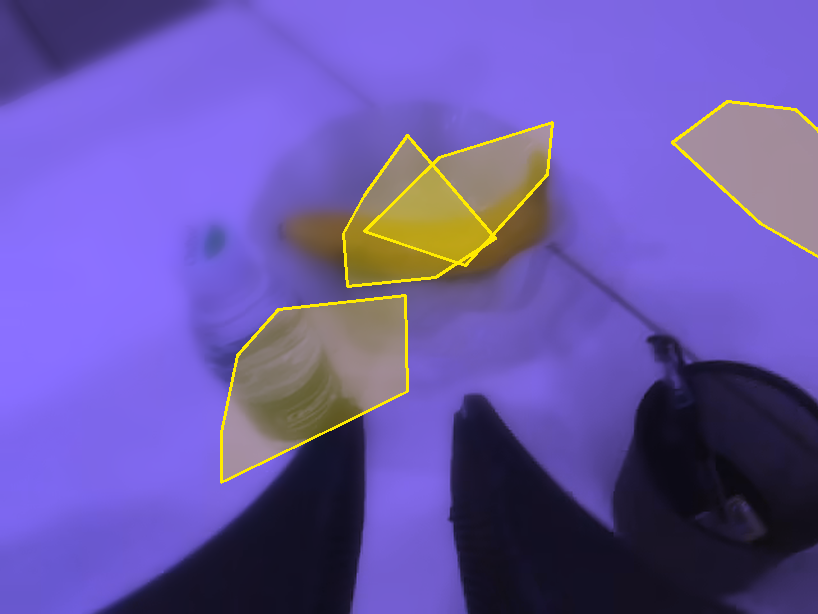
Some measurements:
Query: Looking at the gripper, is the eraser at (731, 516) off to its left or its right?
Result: right
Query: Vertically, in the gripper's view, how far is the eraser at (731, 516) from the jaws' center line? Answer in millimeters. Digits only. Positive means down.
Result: +171
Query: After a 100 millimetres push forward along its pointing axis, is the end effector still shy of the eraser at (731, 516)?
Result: Yes
